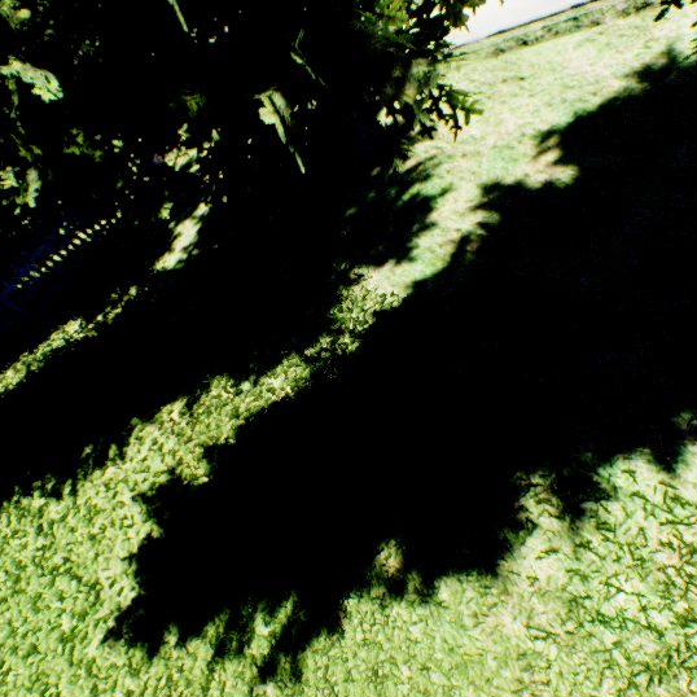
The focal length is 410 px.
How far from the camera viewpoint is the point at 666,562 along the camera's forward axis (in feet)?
9.11

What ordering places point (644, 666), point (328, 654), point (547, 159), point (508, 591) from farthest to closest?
point (547, 159)
point (328, 654)
point (508, 591)
point (644, 666)

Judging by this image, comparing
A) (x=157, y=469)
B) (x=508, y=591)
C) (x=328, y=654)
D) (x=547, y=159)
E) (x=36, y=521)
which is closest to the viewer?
(x=508, y=591)

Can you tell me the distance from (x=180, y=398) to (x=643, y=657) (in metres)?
5.36

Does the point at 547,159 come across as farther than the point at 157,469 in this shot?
No

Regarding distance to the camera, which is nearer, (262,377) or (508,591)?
(508,591)

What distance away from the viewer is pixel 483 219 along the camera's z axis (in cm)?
495

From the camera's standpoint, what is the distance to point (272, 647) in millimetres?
3601

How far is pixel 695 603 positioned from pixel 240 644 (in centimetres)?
337

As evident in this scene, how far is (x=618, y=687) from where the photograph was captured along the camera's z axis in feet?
8.47

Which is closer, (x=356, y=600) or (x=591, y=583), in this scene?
(x=591, y=583)

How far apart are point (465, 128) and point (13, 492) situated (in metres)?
8.83

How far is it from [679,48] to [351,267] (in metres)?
4.29

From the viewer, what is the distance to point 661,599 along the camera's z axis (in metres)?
2.70

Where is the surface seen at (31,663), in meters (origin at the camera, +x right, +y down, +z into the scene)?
(-3.59, 3.54, 4.69)

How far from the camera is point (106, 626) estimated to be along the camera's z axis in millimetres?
4451

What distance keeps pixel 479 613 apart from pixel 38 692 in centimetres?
477

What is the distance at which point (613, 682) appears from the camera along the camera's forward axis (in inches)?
101

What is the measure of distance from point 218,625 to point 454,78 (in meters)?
7.58

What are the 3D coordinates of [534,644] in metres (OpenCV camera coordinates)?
(1.21, 1.93, 2.87)

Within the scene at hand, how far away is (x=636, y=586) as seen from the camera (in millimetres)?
2776

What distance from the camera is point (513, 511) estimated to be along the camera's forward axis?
3.32 metres

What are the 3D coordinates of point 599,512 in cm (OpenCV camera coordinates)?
(177, 115, 307)
